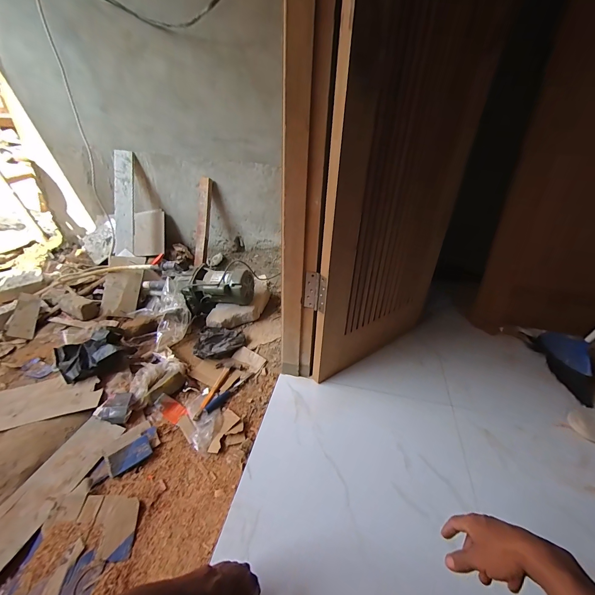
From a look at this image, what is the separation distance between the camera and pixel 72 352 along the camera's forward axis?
104.0cm

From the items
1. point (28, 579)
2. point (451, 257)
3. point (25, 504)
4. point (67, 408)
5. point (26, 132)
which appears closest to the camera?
point (28, 579)

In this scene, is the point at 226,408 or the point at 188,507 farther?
the point at 226,408

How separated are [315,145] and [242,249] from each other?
1.23 metres

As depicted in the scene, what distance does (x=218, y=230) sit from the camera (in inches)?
70.54

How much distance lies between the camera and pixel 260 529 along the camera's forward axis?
687 millimetres

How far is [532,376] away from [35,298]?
2182 mm

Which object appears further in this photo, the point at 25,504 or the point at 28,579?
the point at 25,504

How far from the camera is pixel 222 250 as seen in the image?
6.018ft

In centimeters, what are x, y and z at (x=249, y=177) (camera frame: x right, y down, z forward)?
(-25.7, -64.9, 161.4)

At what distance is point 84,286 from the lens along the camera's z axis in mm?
1563

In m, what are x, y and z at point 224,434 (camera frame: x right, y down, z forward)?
(-0.224, 0.420, 0.915)

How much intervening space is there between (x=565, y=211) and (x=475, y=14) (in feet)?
2.69

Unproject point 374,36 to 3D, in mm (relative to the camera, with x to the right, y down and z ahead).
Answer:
(150, -509, 584)

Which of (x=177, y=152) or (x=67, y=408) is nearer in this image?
(x=67, y=408)

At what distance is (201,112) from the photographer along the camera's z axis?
1.45 meters

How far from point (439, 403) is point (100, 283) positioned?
5.511 ft

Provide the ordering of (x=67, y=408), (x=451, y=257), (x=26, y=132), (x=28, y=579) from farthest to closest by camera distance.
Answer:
(x=26, y=132) > (x=451, y=257) > (x=67, y=408) > (x=28, y=579)

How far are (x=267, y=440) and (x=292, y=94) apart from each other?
0.89 m

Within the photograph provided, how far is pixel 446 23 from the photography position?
669mm

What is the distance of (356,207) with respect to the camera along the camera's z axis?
78.0cm

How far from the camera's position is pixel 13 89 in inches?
56.26

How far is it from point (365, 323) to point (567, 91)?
3.443 ft
